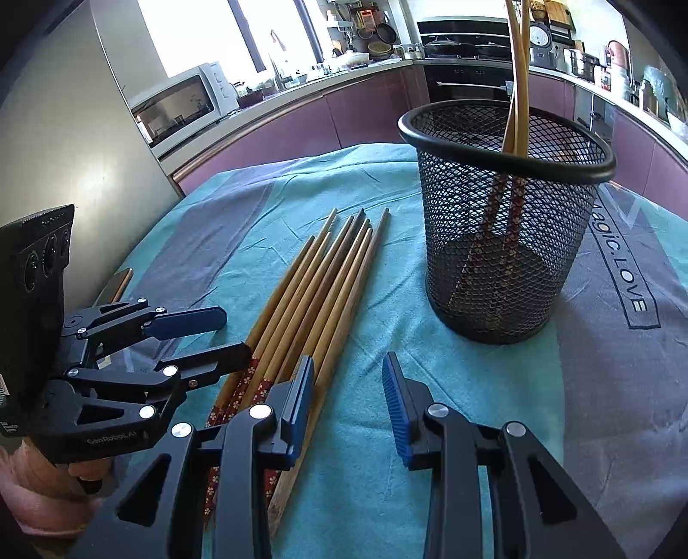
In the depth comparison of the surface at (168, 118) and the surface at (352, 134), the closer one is the surface at (168, 118).
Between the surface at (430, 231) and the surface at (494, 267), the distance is 1.3 in.
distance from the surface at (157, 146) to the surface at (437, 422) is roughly 34.5 in
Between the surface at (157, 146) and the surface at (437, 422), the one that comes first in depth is the surface at (437, 422).
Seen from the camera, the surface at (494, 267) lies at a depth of 3.3 in.
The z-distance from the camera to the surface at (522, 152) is 3.1 in.
